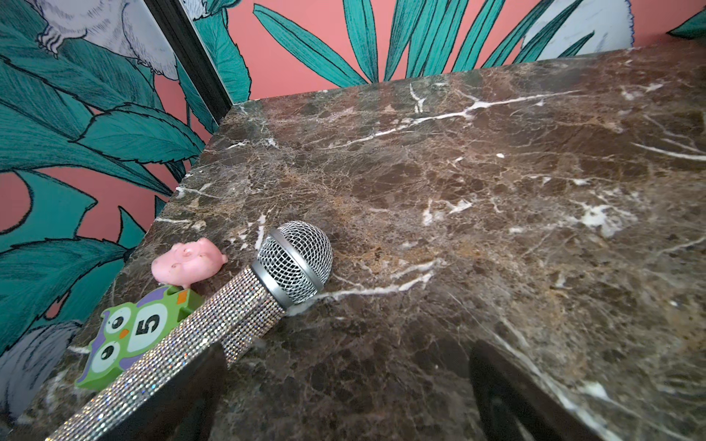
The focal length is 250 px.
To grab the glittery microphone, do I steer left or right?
Left

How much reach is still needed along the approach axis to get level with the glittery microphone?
0.056 m

